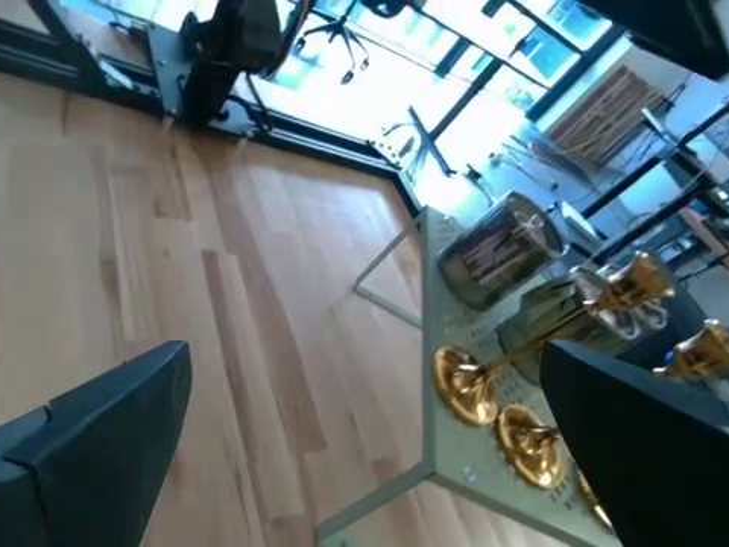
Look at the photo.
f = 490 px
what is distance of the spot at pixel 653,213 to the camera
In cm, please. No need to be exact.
334 cm, roughly.

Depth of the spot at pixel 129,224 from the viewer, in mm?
Roughly 489 mm.

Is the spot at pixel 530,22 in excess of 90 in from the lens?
Yes

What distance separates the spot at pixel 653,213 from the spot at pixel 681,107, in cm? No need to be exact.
Estimated: 259 cm.

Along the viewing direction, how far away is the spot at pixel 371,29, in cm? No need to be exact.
Roughly 373 cm.

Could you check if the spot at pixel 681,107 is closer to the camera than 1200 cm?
Yes

